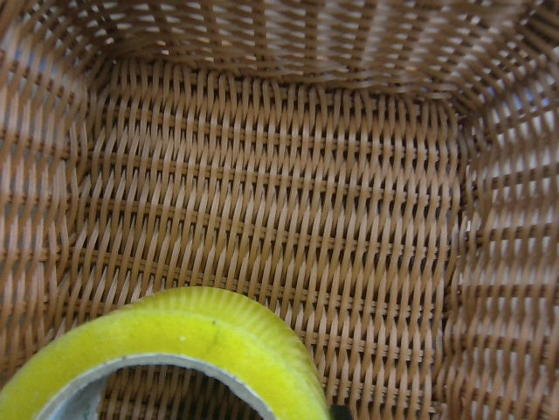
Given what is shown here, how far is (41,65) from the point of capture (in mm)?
162

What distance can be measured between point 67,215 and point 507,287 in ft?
0.617

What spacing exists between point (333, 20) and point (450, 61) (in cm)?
5.4

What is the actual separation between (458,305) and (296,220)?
0.268 ft

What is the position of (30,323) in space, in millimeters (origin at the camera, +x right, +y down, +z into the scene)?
(-104, 46, 168)

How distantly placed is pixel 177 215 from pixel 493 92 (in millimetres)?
149

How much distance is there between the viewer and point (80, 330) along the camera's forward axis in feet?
0.402

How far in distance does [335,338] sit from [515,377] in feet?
0.232

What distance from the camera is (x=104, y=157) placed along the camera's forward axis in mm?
187

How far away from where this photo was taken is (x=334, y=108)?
0.633 feet

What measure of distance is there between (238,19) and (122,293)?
0.127 m

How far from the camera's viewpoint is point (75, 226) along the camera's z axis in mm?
185

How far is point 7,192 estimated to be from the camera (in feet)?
0.508

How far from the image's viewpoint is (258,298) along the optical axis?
0.602 feet

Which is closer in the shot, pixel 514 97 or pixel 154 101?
pixel 514 97

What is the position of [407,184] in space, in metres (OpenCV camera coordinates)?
(0.060, -0.013, 0.191)

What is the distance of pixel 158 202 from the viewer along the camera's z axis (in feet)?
0.608

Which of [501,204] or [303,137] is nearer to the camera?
[501,204]

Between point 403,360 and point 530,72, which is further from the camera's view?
point 403,360

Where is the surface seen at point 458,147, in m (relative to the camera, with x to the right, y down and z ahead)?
(0.085, -0.031, 0.192)

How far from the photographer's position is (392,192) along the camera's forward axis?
190 mm
